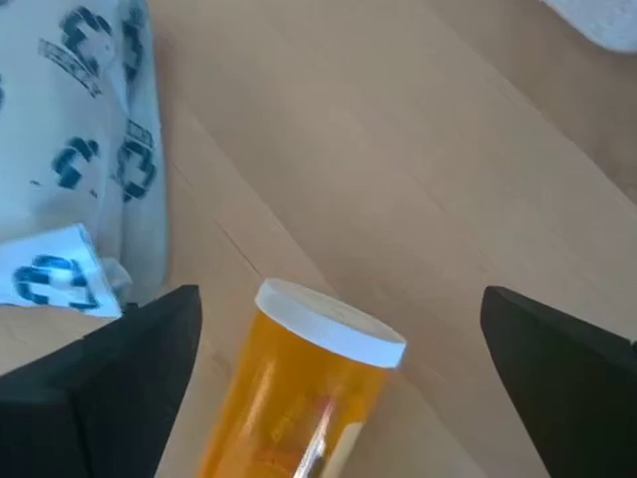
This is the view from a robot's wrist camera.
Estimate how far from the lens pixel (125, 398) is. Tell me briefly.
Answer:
Close to 6.5 centimetres.
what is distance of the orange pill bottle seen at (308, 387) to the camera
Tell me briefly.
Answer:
It's roughly 11.4 centimetres from the lens.
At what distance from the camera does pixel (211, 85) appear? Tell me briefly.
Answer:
It's 17.0 centimetres away.
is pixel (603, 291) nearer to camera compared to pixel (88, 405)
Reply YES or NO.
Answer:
NO
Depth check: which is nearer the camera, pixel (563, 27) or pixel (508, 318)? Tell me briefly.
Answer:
Pixel (508, 318) is the nearer one.
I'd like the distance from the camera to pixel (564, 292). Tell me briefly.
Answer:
I'd say 14.0 centimetres.
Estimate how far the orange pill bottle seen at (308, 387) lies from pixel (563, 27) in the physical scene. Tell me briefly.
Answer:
I'd say 15.0 centimetres.
